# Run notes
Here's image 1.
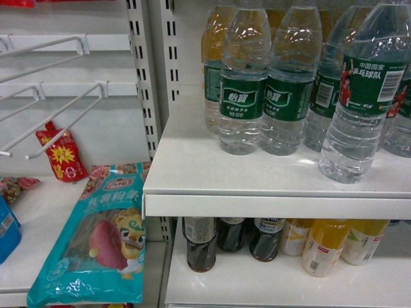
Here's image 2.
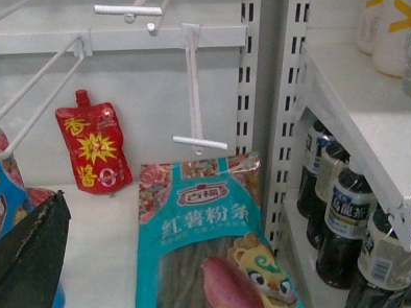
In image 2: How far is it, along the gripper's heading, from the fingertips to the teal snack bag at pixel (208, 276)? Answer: The forward offset of the teal snack bag at pixel (208, 276) from the gripper's fingertips along the gripper's axis is 25.3cm.
